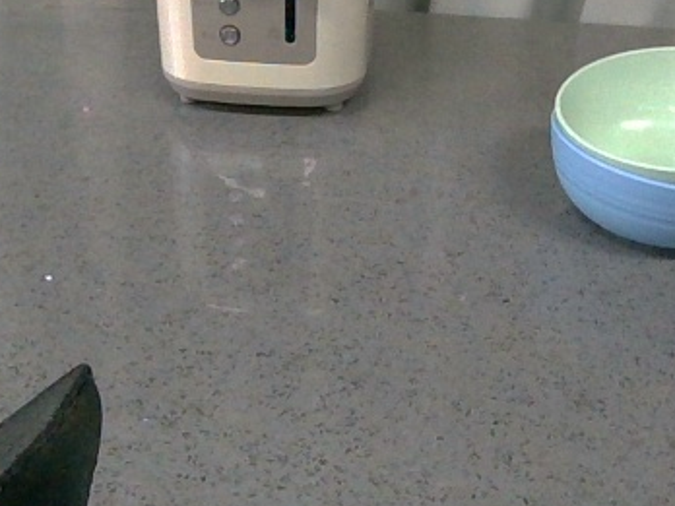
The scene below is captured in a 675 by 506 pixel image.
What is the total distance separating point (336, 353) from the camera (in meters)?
0.348

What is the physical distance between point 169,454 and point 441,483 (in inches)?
4.07

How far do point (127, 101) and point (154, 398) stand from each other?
319 mm

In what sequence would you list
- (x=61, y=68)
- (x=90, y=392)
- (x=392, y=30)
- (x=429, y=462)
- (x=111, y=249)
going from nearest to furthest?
(x=90, y=392) < (x=429, y=462) < (x=111, y=249) < (x=61, y=68) < (x=392, y=30)

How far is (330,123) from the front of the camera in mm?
553

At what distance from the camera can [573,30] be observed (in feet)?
2.492

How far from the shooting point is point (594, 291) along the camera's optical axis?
0.393 m

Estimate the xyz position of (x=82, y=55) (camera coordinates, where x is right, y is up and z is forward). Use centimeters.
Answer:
(-21.9, 17.0, 65.9)

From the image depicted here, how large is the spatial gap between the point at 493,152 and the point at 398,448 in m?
0.273

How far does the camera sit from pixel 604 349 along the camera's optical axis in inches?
14.03

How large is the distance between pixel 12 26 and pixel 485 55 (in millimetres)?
440

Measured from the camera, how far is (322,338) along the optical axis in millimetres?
357

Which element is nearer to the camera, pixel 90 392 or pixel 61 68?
pixel 90 392

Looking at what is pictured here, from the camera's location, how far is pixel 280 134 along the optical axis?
0.535m

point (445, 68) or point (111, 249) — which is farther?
point (445, 68)

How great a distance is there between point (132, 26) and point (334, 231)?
40.7cm

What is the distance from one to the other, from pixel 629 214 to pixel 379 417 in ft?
0.583

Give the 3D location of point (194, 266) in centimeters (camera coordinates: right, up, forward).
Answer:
(-7.3, -0.7, 40.1)

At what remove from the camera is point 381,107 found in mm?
579

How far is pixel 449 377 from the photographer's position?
0.338m

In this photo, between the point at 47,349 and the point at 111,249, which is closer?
the point at 47,349

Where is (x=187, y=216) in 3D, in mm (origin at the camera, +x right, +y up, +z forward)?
(-86, 21, 443)

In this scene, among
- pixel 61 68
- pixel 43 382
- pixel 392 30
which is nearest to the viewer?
pixel 43 382
